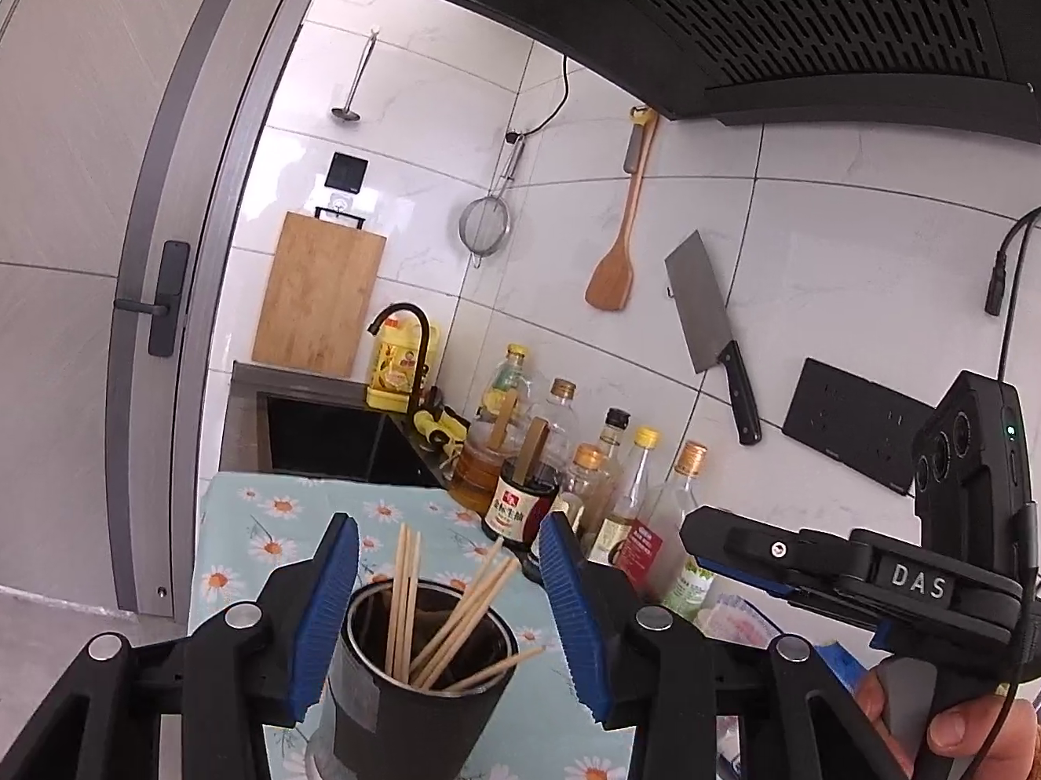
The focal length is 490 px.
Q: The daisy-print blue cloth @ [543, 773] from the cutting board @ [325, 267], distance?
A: 107 centimeters.
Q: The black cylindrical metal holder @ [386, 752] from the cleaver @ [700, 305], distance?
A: 60 centimeters.
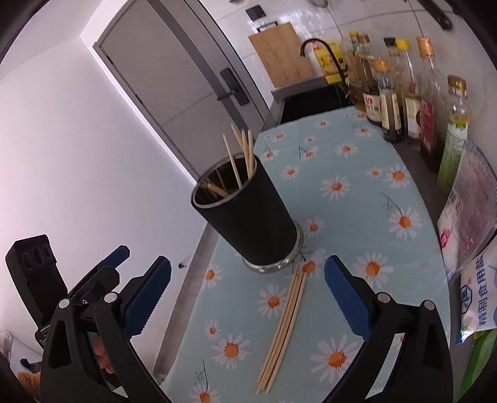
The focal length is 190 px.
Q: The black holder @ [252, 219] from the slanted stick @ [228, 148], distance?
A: 11 centimeters.
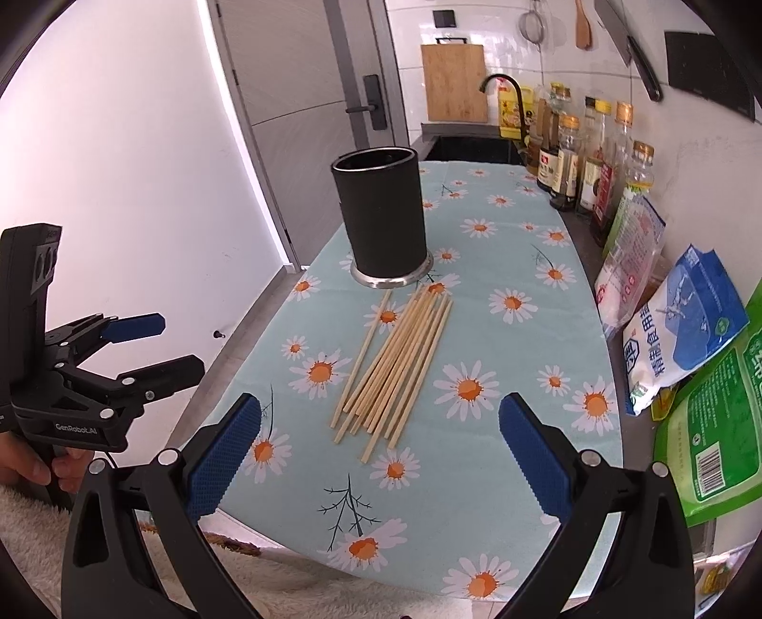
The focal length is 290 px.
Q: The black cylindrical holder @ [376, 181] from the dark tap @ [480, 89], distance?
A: 85 centimeters.
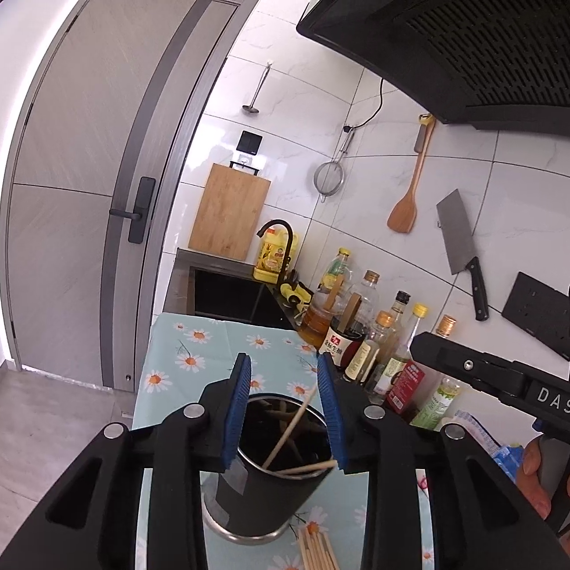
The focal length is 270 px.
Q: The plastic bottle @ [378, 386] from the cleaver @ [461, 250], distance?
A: 35 centimeters.
